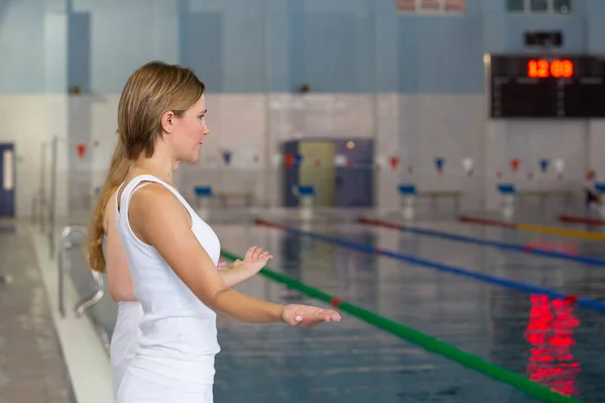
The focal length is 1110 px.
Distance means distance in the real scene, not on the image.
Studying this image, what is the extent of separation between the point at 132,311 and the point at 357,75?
19.9 metres

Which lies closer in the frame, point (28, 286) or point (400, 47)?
point (28, 286)

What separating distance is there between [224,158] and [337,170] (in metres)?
2.43

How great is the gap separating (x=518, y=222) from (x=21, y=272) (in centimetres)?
1103

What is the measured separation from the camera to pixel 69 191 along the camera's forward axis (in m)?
17.8

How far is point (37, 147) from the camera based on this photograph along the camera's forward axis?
18.0 meters

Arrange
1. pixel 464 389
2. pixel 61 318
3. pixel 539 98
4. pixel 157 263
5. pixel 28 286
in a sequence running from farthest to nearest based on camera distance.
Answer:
pixel 539 98 → pixel 28 286 → pixel 61 318 → pixel 464 389 → pixel 157 263

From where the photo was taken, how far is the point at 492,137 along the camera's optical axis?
918 inches

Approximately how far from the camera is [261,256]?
2451 mm

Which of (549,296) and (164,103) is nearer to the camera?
(164,103)

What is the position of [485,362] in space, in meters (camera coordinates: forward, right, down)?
(5.85, 0.97, 0.85)

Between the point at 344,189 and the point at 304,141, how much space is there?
1.41m

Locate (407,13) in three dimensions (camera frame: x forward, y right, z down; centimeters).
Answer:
(2311, 220, -393)

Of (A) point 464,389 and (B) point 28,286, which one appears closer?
(A) point 464,389

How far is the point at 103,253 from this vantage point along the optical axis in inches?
118

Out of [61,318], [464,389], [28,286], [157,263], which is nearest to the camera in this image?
[157,263]

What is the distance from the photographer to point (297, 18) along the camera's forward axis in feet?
73.4

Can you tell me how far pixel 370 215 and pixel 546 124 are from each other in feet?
14.8

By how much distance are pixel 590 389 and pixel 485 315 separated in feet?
9.13

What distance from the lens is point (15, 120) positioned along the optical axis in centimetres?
1812

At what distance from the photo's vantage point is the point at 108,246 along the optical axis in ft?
9.48

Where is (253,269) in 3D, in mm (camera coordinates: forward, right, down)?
(2395, -106, 147)

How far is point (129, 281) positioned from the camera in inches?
114
